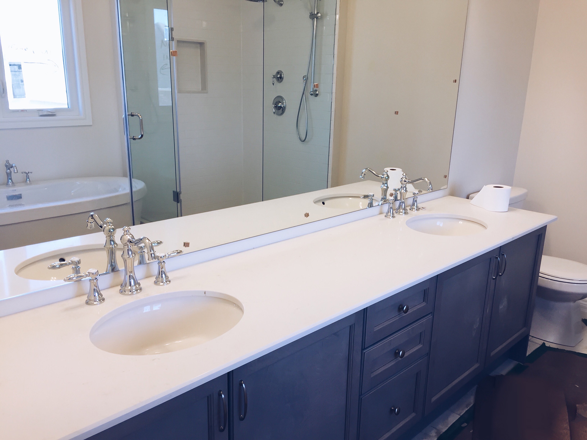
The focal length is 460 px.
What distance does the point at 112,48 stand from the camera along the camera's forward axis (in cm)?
126

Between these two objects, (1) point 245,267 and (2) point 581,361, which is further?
(2) point 581,361

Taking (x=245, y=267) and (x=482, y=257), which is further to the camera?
(x=482, y=257)

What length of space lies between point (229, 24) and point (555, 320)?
2.58 metres

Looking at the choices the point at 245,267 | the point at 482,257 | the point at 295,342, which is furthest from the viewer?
the point at 482,257

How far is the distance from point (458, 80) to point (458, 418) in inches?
70.5

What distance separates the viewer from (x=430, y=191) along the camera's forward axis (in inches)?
107

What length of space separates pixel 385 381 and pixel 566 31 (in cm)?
267

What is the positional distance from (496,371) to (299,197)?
61.7 inches

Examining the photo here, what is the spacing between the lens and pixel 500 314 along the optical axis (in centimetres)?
235

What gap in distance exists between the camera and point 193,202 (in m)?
1.59

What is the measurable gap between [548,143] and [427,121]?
1263 millimetres

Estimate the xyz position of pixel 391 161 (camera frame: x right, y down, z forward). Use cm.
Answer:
(51, -30, 240)

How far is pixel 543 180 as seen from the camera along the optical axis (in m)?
3.31

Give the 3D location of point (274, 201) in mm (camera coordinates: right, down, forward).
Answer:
(-77, -76, 1864)

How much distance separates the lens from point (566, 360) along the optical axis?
267 centimetres

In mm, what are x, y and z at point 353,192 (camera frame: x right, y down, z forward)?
(289, -131, 2242)

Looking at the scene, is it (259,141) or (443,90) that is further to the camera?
(443,90)

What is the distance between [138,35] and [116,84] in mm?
159

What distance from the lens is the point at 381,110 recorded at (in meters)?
2.26

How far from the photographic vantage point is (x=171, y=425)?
1071 mm

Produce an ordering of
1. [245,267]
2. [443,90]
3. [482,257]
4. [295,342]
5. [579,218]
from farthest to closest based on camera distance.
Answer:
[579,218], [443,90], [482,257], [245,267], [295,342]

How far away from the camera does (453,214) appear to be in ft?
8.24
